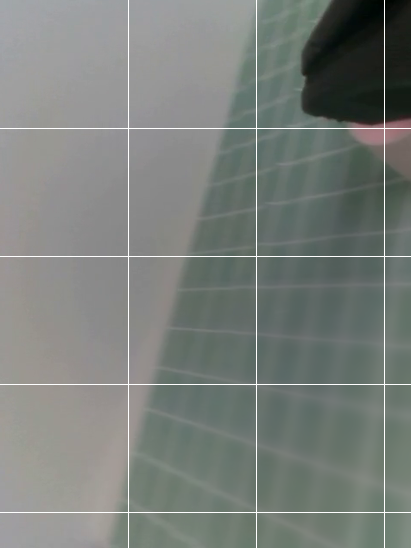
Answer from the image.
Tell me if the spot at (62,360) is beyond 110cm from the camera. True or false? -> False
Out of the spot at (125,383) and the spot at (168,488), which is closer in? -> Going with the spot at (168,488).
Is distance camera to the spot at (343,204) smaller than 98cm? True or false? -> True
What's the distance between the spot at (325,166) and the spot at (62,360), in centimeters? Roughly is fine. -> approx 30cm
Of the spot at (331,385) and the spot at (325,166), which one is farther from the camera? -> My answer is the spot at (325,166).
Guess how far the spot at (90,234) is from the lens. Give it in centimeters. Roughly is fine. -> Its depth is about 52cm.
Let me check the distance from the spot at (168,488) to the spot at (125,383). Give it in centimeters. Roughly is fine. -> 12cm
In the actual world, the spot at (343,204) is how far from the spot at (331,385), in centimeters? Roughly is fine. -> 15cm
